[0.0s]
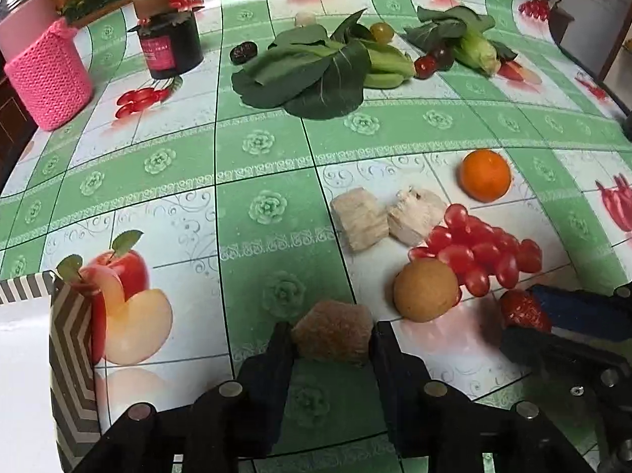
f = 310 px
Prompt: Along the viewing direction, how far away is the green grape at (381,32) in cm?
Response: Roughly 25.5 centimeters.

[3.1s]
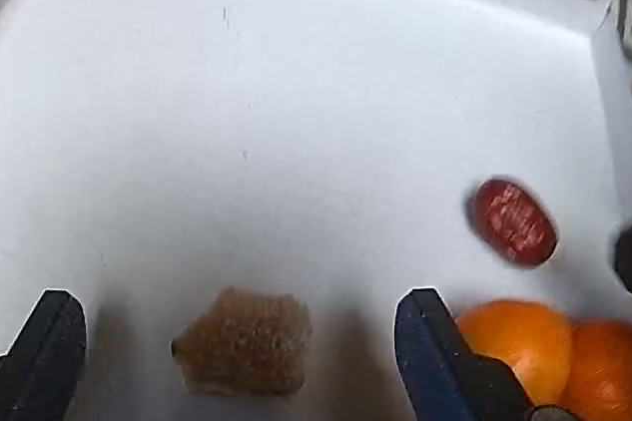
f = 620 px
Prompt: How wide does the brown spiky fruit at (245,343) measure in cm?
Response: About 2.8 centimeters, judging by the image.

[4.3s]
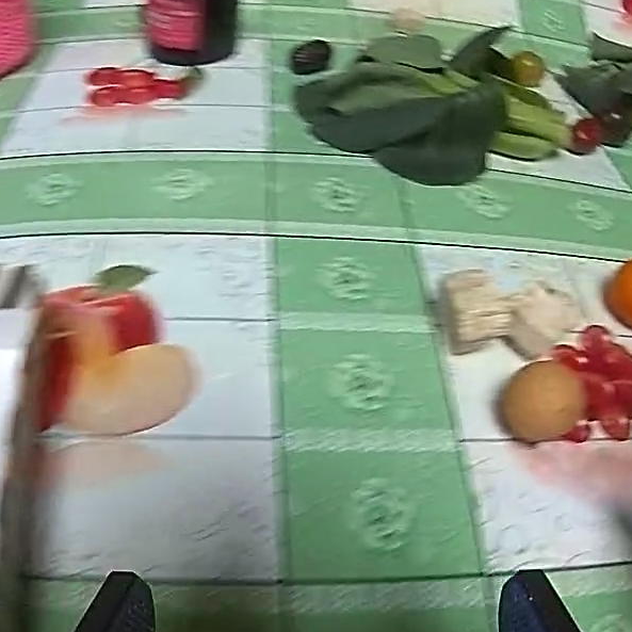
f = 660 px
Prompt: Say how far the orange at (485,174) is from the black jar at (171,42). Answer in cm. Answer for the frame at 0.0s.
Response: Roughly 27.3 centimeters.

